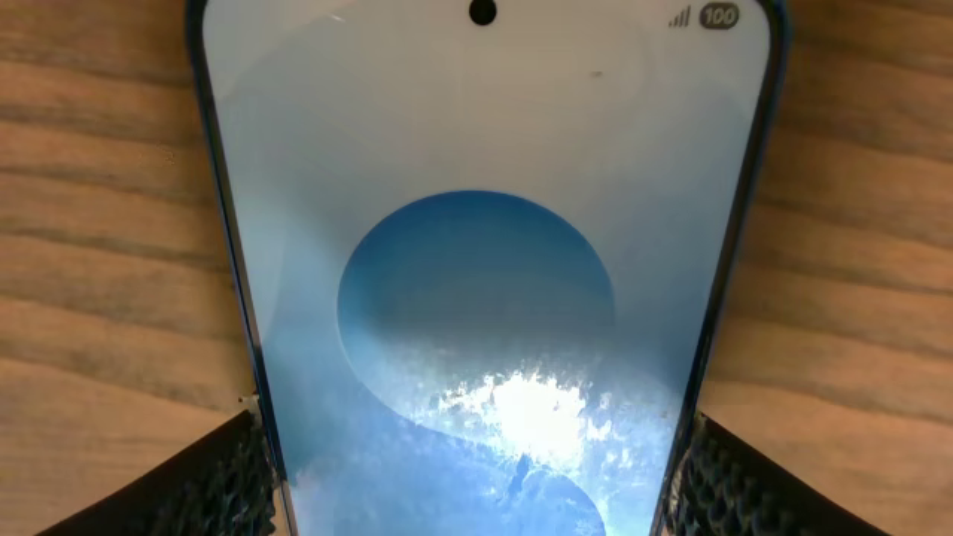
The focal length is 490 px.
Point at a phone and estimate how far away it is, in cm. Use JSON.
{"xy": [484, 154], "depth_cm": 6.4}
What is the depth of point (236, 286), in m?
0.084
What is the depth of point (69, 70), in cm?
7.0
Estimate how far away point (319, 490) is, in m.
0.090
